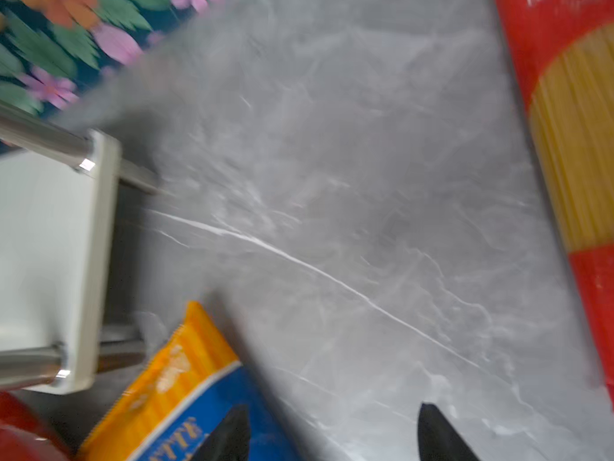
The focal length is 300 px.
To line the gripper up with the orecchiette bag at 179,392, it needs to move 10 cm to the left.
The orecchiette bag at 179,392 lies ahead of the gripper tips, along the gripper axis, by 8 cm.
